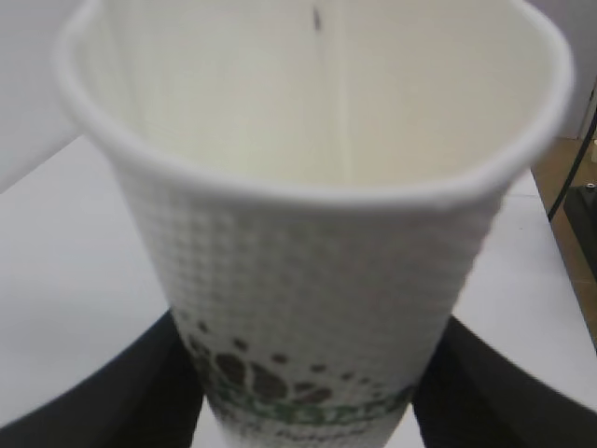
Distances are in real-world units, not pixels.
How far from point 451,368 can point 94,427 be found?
0.06m

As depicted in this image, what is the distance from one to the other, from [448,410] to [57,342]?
1.151 ft

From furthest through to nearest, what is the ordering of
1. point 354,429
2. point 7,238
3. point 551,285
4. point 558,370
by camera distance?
point 7,238 > point 551,285 > point 558,370 > point 354,429

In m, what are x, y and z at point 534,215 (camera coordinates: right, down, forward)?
(0.240, 0.007, 0.471)

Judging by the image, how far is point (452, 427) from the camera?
8.8cm

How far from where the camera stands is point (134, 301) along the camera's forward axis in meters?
0.39

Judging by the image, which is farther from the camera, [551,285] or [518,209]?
[518,209]

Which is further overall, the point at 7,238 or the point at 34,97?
the point at 34,97

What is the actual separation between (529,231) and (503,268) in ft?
0.22

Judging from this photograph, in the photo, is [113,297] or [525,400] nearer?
[525,400]

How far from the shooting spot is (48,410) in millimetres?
71

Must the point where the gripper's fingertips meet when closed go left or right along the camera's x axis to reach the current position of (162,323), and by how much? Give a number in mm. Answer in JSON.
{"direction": "left", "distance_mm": 32}

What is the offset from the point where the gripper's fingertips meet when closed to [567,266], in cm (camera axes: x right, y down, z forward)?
(23.2, 1.9, 28.3)

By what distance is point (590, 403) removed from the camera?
0.30 meters

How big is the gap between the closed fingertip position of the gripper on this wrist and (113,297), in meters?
0.32

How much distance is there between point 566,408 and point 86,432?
0.231ft

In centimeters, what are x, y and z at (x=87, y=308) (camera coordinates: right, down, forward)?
(-17.7, 8.4, 38.7)

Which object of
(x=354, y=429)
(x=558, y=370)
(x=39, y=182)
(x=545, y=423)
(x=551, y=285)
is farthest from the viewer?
(x=39, y=182)

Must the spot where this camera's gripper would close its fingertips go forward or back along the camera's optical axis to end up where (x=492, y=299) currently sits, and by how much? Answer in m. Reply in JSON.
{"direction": "forward", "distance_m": 0.260}

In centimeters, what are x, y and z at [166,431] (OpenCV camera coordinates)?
(-2.5, 4.2, 8.8)

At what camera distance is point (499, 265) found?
0.41 m

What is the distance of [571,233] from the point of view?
0.43 meters

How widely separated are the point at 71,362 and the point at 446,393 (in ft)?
1.08

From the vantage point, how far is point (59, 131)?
631 mm

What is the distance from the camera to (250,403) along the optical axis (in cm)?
8.3

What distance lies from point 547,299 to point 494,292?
0.04 metres

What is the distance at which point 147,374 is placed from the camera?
0.08 meters
